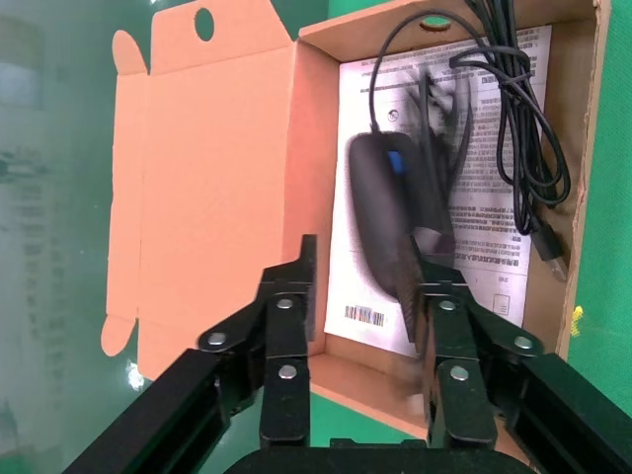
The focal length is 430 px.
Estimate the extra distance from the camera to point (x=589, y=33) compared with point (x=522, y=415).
109 millimeters.
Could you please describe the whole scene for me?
An open cardboard box lies on a green surface, with its lid folded out to the left. Inside are a white printed sheet, a dark computer mouse and a bundled black cable. Black gripper fingers reach in from the bottom of the view.
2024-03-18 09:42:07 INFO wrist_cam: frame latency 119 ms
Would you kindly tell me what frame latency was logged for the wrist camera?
The logged frame latency was 119 ms.
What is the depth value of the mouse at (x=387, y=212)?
239 millimeters.
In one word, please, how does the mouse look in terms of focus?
Blurry
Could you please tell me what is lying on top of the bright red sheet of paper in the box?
The sheet of paper in the box is actually white, and a dark mouse and a black cable are over it.
